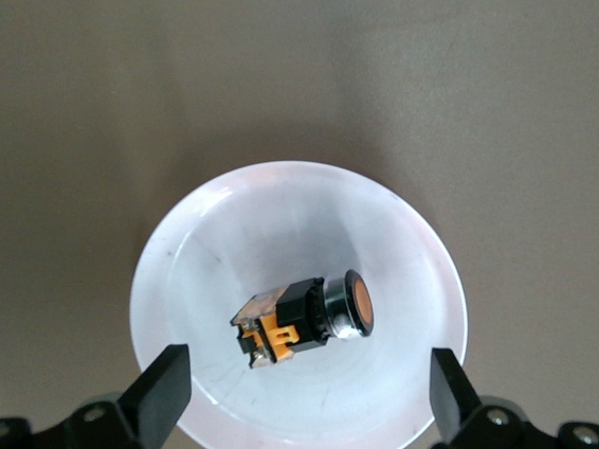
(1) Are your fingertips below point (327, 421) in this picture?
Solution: No.
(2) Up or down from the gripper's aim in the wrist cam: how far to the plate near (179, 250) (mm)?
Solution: Should be 28 millimeters up.
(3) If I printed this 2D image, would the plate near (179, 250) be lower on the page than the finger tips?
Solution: No.
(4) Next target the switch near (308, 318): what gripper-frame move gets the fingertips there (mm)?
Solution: The fingertips need to go 5 millimeters to the left, 2 millimeters up and 36 millimeters forward.
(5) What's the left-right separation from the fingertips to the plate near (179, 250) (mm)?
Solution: I'd say 81 millimeters to the left.
